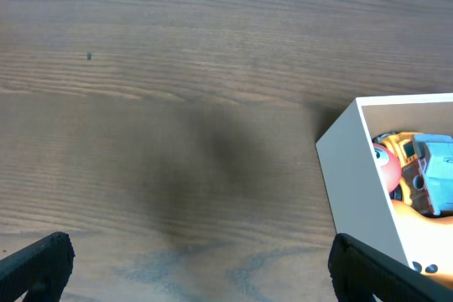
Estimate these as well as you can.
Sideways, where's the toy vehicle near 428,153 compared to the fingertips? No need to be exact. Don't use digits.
Nine inches to the right

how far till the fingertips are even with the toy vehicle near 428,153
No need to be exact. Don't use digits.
Six inches

